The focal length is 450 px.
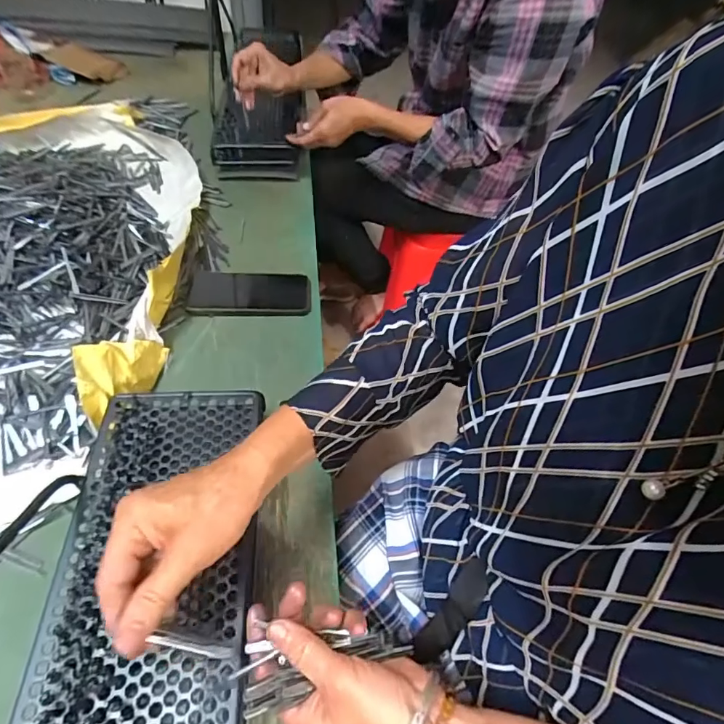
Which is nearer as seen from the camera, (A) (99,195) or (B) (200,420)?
(B) (200,420)

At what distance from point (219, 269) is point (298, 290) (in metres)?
0.120

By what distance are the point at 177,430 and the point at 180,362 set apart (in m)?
0.168

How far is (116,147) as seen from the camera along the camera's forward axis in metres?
0.866

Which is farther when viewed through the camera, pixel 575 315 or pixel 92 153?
pixel 92 153

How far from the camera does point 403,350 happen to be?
382 millimetres

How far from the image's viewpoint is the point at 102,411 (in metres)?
0.454

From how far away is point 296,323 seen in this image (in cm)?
61.9

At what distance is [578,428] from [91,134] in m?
0.988

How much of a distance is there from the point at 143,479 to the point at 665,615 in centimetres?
37.6

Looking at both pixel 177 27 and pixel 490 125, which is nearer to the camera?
pixel 490 125

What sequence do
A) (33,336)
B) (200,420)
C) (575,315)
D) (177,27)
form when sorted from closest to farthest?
(575,315) → (200,420) → (33,336) → (177,27)

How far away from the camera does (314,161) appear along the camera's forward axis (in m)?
0.924

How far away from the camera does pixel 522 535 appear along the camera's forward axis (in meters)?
0.301

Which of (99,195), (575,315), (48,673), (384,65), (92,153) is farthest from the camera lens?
(384,65)

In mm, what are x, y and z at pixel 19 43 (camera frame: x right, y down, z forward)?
(-795, -738, 1028)

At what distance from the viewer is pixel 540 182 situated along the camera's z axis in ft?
0.950

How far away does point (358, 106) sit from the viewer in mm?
750

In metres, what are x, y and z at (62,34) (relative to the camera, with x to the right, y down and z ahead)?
(-0.777, -0.850, 1.152)

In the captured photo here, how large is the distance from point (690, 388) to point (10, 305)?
0.692 metres

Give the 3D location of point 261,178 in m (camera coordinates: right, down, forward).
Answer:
(-0.186, -0.338, 0.826)

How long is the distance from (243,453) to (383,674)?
160 millimetres

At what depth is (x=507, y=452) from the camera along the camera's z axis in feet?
1.049
